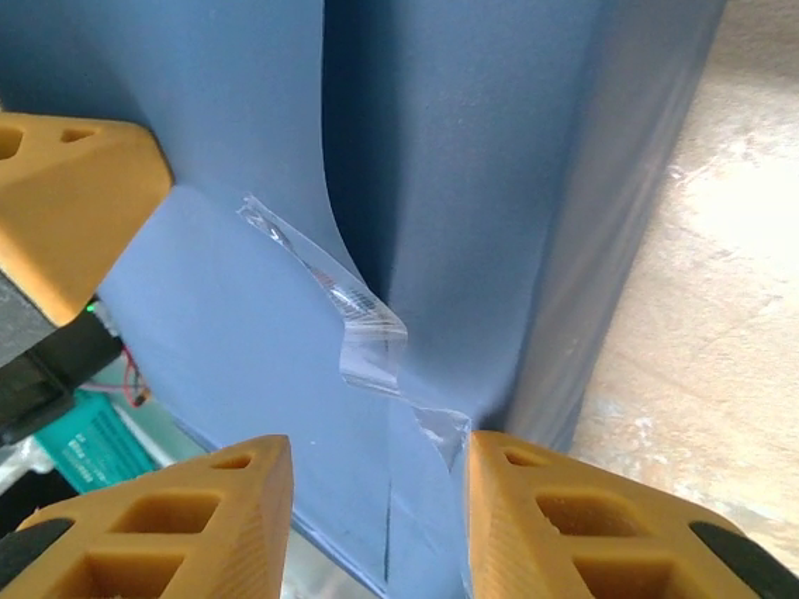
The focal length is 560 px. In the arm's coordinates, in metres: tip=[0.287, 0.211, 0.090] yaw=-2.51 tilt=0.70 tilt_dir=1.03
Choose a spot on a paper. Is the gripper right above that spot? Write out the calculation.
Paper: pixel (494, 107)
Going straight down, the gripper lands at: (417, 414)
Gap right in the image ≈ 0.007 m
Gap up in the image ≈ 0.062 m
Image right, in the arm's axes = (cos(yaw), sin(yaw)) = (cos(-2.51), sin(-2.51)) = (-0.807, -0.590)
Image up, in the arm's axes = (-sin(yaw), cos(yaw)) = (0.590, -0.807)
Move = gap right * image right + gap up * image up = 0.007 * (-0.807, -0.590) + 0.062 * (0.590, -0.807) = (0.031, -0.054) m
Goal = tip + move = (0.287, 0.211) + (0.031, -0.054) = (0.318, 0.157) m
Distance to move = sqrt(0.031^2 + (-0.054)^2) = 0.062 m
Lined up (within 0.02 m)? 0.062 >= 0.02, so no
